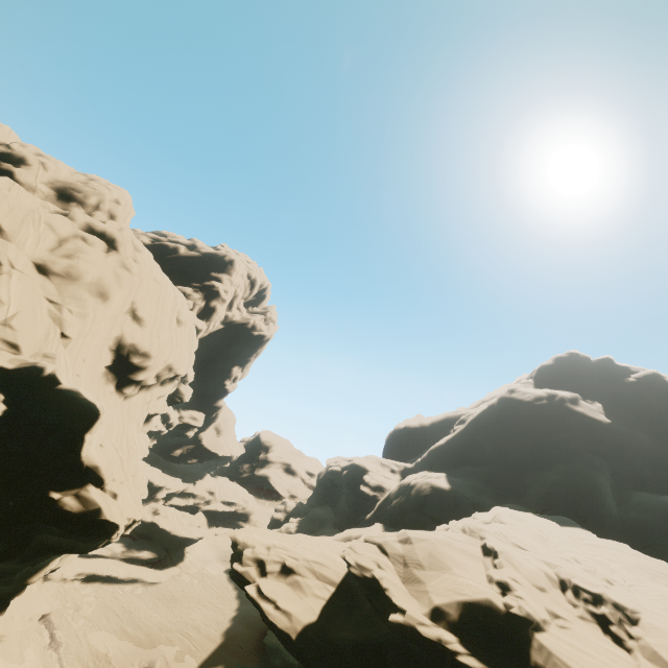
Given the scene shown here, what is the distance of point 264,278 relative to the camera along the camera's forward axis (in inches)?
2473

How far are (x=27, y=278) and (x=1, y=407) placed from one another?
1029 centimetres

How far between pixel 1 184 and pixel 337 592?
1459 inches

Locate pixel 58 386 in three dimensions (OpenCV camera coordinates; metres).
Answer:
(-12.16, 2.33, 14.77)

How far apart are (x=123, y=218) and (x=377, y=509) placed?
4655 centimetres

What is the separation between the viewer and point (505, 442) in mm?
47500

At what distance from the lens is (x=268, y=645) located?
33281 mm

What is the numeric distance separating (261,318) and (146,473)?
98.7 feet

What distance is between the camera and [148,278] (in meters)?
27.9

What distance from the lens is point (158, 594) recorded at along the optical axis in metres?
37.8

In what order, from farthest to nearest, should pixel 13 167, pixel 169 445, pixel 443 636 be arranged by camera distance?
pixel 169 445, pixel 13 167, pixel 443 636

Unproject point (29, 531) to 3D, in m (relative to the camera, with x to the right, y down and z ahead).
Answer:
(-12.66, 8.23, 13.90)

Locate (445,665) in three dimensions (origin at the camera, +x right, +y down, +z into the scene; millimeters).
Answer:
(4462, 13302, 13406)

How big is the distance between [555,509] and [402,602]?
31.8 meters

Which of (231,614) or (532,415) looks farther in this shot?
(532,415)

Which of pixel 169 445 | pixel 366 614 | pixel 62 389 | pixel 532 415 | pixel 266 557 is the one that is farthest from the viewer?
pixel 169 445

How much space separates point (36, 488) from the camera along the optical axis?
43.8 feet

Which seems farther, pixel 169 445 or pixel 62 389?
pixel 169 445

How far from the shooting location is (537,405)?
47.9 m

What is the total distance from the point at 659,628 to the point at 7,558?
2773 centimetres

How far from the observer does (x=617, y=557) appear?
82.1 ft

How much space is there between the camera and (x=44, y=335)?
17.2 meters

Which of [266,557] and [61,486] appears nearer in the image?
[61,486]
